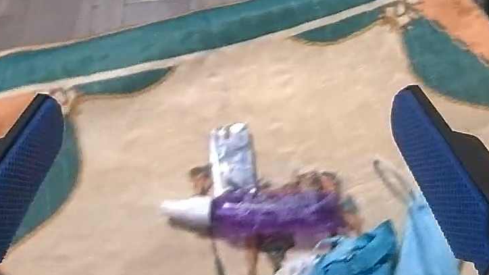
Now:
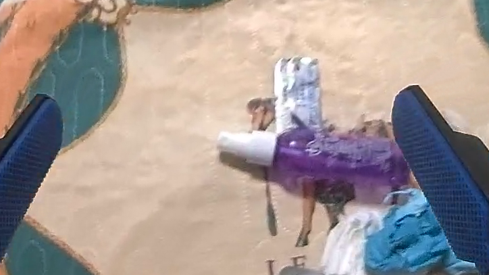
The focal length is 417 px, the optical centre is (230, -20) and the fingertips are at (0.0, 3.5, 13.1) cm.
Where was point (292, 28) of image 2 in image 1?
[223, 97]
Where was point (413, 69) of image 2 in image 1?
[345, 119]
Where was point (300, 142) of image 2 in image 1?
[233, 203]
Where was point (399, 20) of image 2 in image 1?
[327, 73]
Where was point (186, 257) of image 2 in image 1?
out of view
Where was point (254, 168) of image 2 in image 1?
[199, 229]
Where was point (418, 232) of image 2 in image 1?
[347, 274]
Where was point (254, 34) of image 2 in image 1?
[190, 108]
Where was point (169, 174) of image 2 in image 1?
[129, 239]
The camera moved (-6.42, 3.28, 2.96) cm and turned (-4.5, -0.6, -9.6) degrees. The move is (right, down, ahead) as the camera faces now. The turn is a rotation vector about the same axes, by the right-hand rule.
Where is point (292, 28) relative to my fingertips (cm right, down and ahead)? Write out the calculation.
Match in image 1: (223, 97)
Lens distortion: small
Without the rotation = (223, 97) rotated by (4.5, 0.6, 9.6) degrees = (211, 60)
Disparity in x = 211 - 292 = -81 px
Pixels from centre = 211 - 230 = -19 px
Depth = (focal length * move right - pixels from centre * move ahead) / disparity = (417 * (-6.42) - (-19) * 2.96) / (-81) = (-2677.14 - (-56.24)) / (-81) = -2620.9 / (-81) = 32.4 cm
Right of the camera = (x - centre x) * depth / focal length = (292 - 230) * 32.4 / 417 = 4.8 cm
Down from the camera = (y - centre y) * depth / focal length = (28 - (-20)) * 32.4 / 417 = 3.7 cm
Offset = (right, down, depth) - fingertips = (4.8, 3.7, 32.4) - (0.0, 3.5, 13.1) = (4.8, 0.2, 19.3) cm
Between the fingers? no
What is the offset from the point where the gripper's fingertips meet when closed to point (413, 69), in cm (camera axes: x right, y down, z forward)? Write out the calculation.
Match in image 1: (345, 119)
Lens distortion: too large to triangulate
Depth: about 29.9 cm
Right of the camera: about 14.3 cm
Down from the camera: about 7.0 cm
Offset = (right, down, depth) - fingertips = (14.3, 7.0, 29.9) - (0.0, 3.5, 13.1) = (14.3, 3.5, 16.8) cm
Between the fingers? no
